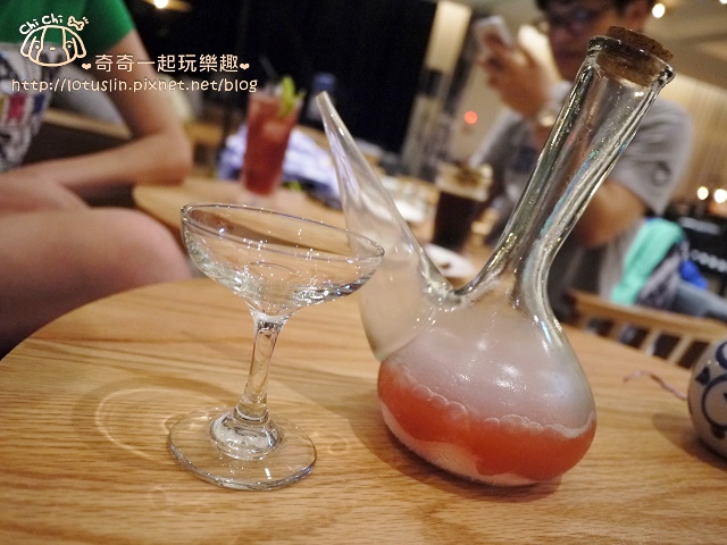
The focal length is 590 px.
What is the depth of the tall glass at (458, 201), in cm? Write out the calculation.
Endpoints: (465, 164), (458, 252)
Real size ~ 15.2 cm
Apparent size = sqrt((465 - 458)**2 + (252 - 164)**2) = 88 px
Depth = focal length * real size / apparent size = 590 * 15.2 / 88 = 101.9 cm
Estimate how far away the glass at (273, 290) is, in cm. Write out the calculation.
Endpoints: (268, 210), (268, 489)
Real size ~ 13.3 cm
Apparent size = 489 - 210 = 279 px
Depth = focal length * real size / apparent size = 590 * 13.3 / 279 = 28.1 cm
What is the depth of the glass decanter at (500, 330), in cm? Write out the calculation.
Endpoints: (588, 45), (588, 448)
Real size ~ 20.3 cm
Apparent size = 448 - 45 = 403 px
Depth = focal length * real size / apparent size = 590 * 20.3 / 403 = 29.7 cm
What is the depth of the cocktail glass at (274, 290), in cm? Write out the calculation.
Endpoints: (272, 211), (272, 490)
Real size ~ 13.3 cm
Apparent size = 490 - 211 = 279 px
Depth = focal length * real size / apparent size = 590 * 13.3 / 279 = 28.1 cm
